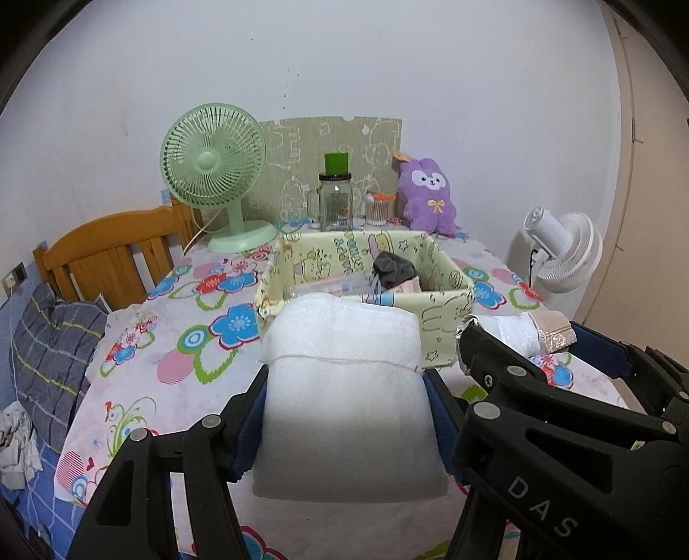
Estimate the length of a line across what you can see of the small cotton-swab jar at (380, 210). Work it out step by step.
Actual size ≈ 6.6 cm
Edge pixels: (365, 207), (391, 212)
Size in pixels = √((391 - 365)² + (212 - 207)²) = 26 px
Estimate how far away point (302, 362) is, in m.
0.098
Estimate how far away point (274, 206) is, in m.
0.669
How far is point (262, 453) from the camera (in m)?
0.077
